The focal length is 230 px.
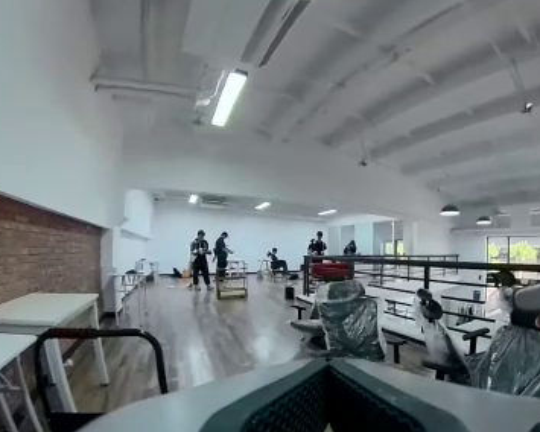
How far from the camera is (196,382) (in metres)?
1.586

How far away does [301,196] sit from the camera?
15.028ft

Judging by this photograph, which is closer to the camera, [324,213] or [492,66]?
[492,66]

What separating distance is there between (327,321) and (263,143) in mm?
3627

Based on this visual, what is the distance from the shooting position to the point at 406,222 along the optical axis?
490.9 cm

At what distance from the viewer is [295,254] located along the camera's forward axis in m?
5.771

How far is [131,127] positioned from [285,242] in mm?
4140

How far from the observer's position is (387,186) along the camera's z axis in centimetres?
539.8

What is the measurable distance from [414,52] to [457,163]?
336.1 centimetres

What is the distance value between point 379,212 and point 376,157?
1304 millimetres

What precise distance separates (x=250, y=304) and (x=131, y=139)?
11.696 ft

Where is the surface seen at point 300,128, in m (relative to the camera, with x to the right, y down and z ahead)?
(0.524, -1.646, 4.209)

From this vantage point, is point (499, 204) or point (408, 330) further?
point (499, 204)

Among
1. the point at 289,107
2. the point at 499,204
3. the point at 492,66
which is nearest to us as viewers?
the point at 492,66

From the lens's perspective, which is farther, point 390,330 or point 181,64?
point 181,64

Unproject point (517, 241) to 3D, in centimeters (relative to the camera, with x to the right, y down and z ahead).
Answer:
(620.9, 41.0, 370.1)

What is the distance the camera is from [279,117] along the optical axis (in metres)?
3.889

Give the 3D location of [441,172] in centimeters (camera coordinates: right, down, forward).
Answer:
(420.0, -123.8, 472.1)

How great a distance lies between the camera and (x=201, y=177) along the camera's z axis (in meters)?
3.968

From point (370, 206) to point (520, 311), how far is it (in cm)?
452.8

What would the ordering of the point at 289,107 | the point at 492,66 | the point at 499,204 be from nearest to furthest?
1. the point at 492,66
2. the point at 289,107
3. the point at 499,204

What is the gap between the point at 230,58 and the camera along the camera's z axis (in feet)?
6.075

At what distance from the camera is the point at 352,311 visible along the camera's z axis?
1.684 meters
